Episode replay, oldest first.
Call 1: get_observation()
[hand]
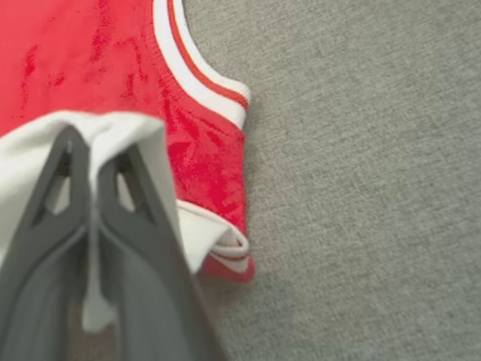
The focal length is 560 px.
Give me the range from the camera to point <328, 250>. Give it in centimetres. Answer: 17.8 centimeters
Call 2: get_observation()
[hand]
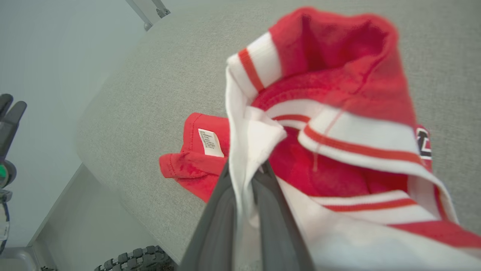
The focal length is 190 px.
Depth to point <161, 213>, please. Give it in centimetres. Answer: 22.3 centimeters
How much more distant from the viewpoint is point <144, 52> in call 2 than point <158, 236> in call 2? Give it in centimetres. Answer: 18.5 centimeters
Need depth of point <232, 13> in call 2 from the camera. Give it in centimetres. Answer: 33.2 centimeters
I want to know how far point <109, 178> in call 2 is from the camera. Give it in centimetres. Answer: 28.3 centimeters
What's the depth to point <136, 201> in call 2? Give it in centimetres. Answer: 24.6 centimeters
